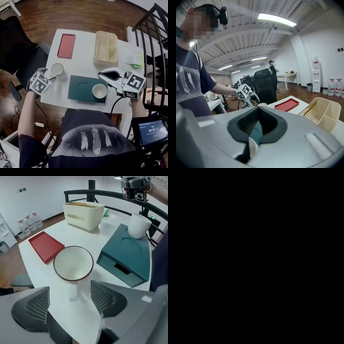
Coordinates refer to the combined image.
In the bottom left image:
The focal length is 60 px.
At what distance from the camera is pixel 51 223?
1905 millimetres

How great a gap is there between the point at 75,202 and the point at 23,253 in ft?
1.194

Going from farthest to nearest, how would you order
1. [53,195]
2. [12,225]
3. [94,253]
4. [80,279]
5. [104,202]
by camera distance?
[104,202] → [53,195] → [12,225] → [94,253] → [80,279]

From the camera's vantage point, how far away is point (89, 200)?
152.8 centimetres

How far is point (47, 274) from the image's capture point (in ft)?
0.628

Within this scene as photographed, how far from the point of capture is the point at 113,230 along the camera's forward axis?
0.374m

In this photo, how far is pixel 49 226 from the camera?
5.871ft

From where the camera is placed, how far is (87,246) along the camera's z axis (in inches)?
10.91

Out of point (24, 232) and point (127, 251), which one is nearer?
point (127, 251)

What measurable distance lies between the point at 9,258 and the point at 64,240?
184.3 centimetres

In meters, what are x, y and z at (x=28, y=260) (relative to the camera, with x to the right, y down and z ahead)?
(-0.231, 0.009, 0.206)

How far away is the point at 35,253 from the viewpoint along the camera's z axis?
232 millimetres

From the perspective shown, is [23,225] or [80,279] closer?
[80,279]

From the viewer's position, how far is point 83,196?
225.5 cm

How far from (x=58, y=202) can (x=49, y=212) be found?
0.592 metres

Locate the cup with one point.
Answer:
[73, 263]

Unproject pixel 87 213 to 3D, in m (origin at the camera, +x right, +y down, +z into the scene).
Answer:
(0.023, -0.203, 0.243)

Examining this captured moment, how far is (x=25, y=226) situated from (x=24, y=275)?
201.8 centimetres
